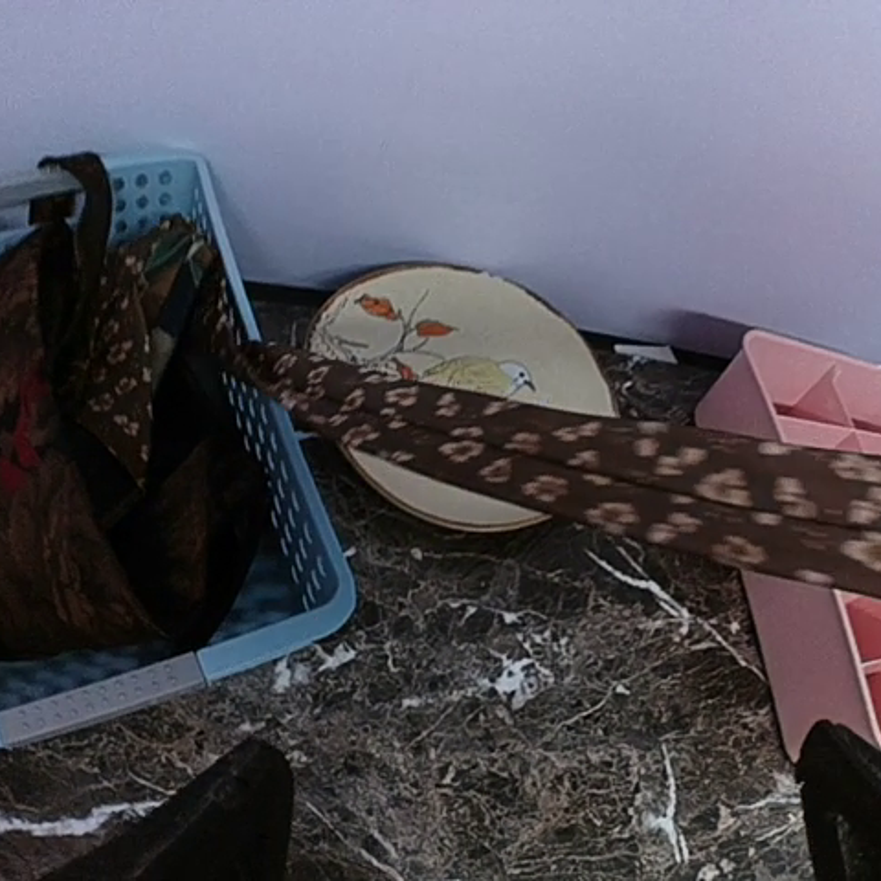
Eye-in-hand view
Horizontally speaking, is the blue basket at (24, 711) right of the tool tip? Reply YES or NO. -> NO
Tell me whether the jaws would still fall short of the blue basket at (24, 711) once pushed 10 millimetres along their axis. Reply YES or NO. -> YES
Tell me if the tool tip is pointed at the round cream plate at (445, 325) with no more than 30 millimetres of miss. Reply YES or NO. -> NO
